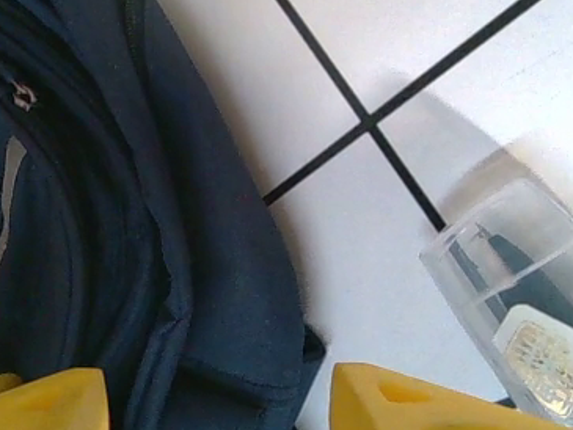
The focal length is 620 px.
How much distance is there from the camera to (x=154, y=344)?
216 millimetres

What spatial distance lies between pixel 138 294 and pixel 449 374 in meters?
0.11

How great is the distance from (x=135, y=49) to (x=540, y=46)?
0.14 m

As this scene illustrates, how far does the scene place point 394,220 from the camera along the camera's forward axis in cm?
22.1

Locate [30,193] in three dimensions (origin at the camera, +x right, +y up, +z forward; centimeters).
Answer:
(-10.6, 0.8, 24.6)

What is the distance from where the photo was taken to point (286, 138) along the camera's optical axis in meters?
0.23

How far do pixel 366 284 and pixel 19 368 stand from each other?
153 mm

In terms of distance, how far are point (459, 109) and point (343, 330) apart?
0.09 metres

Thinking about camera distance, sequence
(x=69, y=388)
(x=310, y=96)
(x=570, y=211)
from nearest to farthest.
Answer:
1. (x=69, y=388)
2. (x=570, y=211)
3. (x=310, y=96)

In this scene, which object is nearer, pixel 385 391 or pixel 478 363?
pixel 385 391

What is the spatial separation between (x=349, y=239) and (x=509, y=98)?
0.07 meters

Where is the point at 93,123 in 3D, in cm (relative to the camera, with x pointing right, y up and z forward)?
(-7.3, 3.5, 22.5)

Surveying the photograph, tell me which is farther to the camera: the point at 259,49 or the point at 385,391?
the point at 259,49

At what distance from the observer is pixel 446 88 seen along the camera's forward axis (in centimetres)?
20.3

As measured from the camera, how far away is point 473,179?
205 millimetres

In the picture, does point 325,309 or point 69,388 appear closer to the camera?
point 69,388

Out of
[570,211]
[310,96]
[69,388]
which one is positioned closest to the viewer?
[69,388]

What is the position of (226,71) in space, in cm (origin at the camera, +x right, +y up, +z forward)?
(-2.4, 5.7, 24.2)

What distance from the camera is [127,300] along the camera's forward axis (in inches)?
8.80

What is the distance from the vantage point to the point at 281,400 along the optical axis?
233mm

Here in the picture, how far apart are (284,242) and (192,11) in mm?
100

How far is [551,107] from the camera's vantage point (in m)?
0.19

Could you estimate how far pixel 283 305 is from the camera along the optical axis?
0.23 metres
